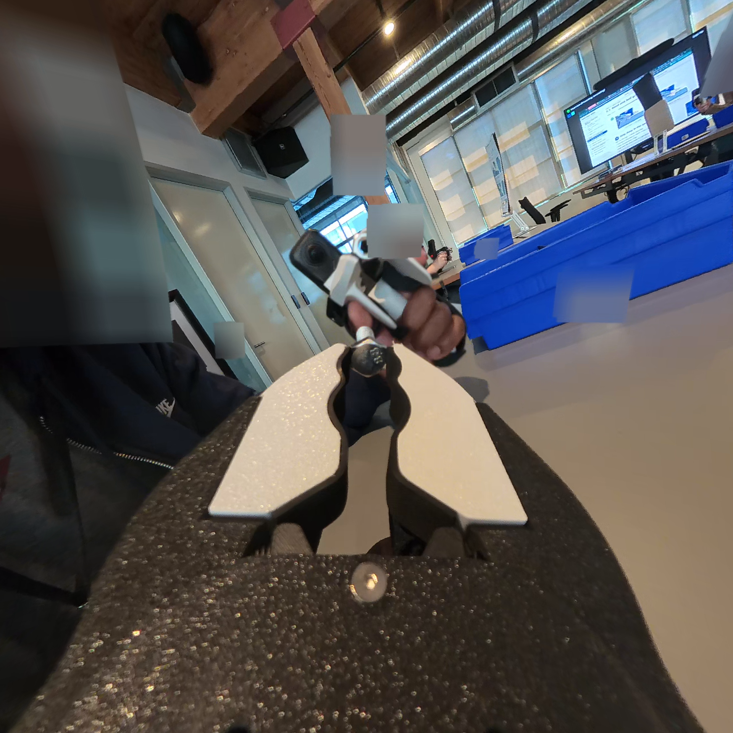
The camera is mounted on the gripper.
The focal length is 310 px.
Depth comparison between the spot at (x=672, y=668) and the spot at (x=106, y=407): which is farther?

the spot at (x=106, y=407)

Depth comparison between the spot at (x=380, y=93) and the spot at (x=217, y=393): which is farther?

the spot at (x=380, y=93)

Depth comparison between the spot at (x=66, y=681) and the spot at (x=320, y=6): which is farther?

the spot at (x=320, y=6)

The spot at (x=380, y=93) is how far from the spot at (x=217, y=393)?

about 4770 millimeters

